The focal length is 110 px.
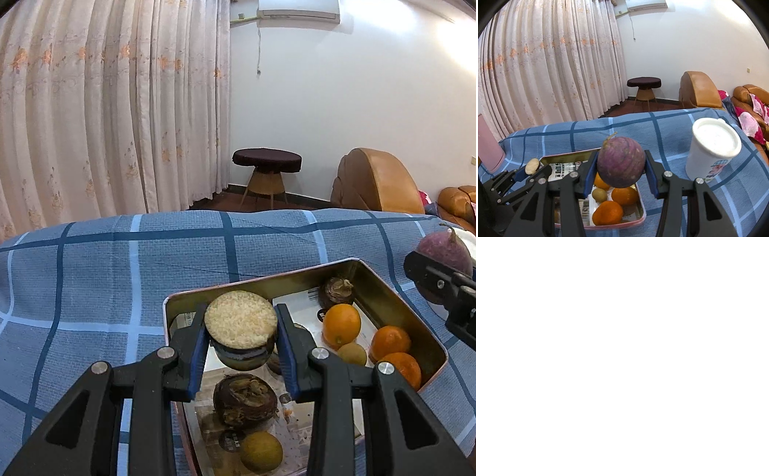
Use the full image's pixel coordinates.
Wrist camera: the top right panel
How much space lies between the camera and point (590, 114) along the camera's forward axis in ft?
5.159

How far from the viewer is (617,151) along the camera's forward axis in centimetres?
8.9

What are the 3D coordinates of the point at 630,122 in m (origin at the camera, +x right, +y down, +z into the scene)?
(0.025, -0.005, 0.262)

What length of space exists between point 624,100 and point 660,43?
4.848ft

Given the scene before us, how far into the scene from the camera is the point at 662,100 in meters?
2.266

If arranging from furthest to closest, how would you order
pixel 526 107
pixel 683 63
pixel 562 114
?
pixel 683 63 → pixel 562 114 → pixel 526 107

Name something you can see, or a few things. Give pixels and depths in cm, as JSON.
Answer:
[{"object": "purple fruit", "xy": [621, 166], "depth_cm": 8.3}, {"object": "oranges", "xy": [608, 212], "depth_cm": 10.9}]

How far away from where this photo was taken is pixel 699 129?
148 millimetres

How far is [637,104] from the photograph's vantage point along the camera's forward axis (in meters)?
2.271

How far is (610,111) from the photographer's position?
2080 millimetres

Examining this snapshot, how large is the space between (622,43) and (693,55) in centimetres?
150.3

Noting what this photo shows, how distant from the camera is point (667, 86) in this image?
6.904 ft

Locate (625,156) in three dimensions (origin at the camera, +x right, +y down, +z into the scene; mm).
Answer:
(4, 25, 87)

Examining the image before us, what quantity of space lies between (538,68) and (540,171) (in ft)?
3.914

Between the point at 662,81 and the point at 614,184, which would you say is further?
the point at 662,81

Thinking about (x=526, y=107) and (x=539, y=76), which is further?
(x=539, y=76)

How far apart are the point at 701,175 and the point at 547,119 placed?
1.320 m

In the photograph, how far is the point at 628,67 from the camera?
2.220 meters
